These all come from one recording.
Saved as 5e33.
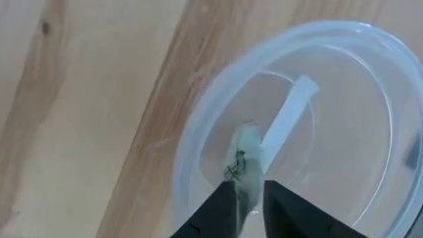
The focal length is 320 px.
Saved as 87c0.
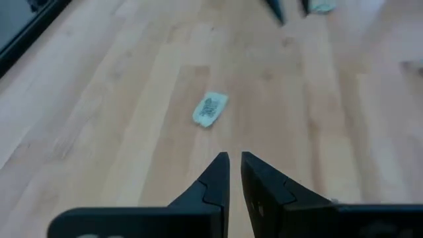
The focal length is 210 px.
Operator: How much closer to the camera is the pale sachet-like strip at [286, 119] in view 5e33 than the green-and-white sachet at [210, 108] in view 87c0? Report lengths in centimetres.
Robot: 13.4
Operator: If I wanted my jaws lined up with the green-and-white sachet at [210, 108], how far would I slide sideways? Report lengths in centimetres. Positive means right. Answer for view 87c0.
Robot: -1.4
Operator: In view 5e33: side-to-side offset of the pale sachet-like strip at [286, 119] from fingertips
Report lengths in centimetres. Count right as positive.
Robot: 2.3
